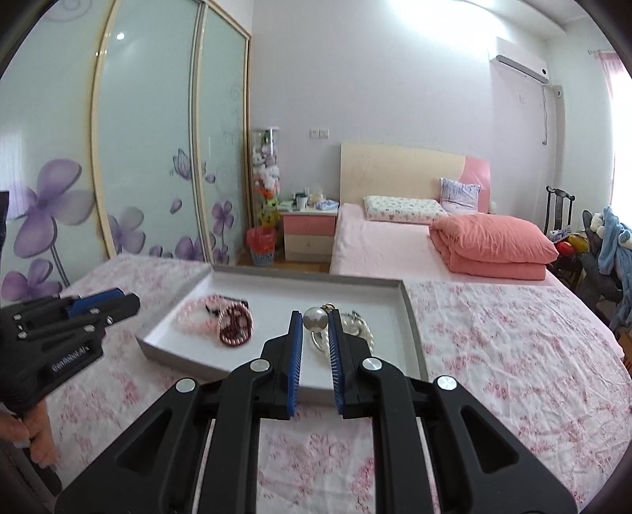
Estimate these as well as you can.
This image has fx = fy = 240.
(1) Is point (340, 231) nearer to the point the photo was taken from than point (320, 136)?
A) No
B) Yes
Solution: B)
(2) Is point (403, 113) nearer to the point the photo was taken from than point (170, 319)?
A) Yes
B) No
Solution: B)
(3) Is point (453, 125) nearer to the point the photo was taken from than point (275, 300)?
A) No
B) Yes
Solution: A)
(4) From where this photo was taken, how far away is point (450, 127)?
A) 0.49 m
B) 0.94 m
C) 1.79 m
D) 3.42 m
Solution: C)
